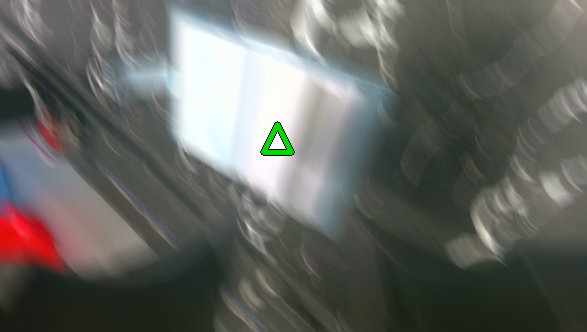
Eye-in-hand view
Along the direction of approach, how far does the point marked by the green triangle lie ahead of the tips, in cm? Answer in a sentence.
Along where the gripper points, the separation between its tips and the point marked by the green triangle is 6 centimetres.

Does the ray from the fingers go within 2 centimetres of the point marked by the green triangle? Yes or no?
yes

